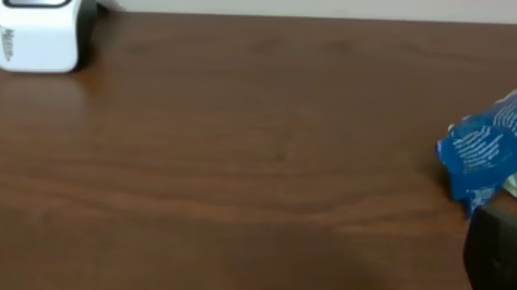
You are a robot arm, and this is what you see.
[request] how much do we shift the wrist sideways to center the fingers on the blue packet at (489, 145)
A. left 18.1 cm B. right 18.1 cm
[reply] B
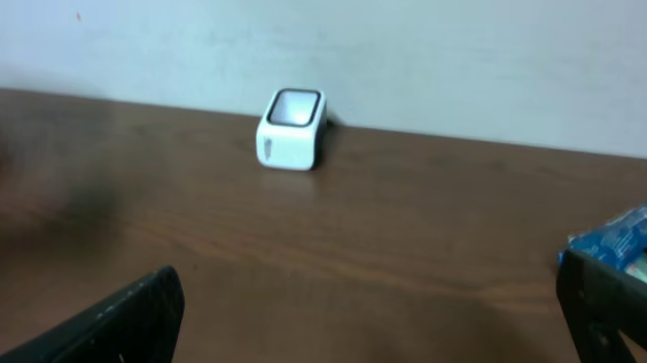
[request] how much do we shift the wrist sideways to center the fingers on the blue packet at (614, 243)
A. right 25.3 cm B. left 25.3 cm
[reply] A
